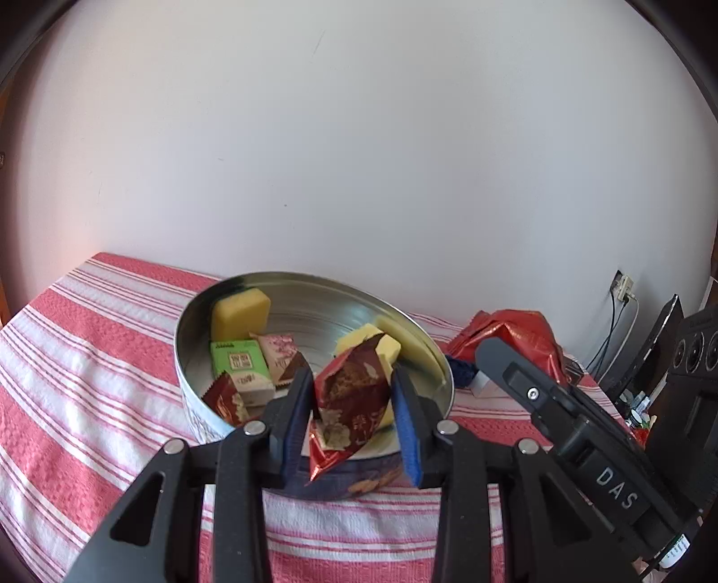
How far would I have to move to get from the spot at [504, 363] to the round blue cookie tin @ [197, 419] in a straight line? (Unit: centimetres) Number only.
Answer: 19.2
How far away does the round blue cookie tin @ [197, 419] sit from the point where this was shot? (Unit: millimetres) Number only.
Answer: 156
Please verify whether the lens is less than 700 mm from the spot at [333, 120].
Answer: Yes
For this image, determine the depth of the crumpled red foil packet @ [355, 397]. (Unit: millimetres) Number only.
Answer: 109
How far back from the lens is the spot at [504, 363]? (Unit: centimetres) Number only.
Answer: 12.0
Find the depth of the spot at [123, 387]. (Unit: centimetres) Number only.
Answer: 18.2
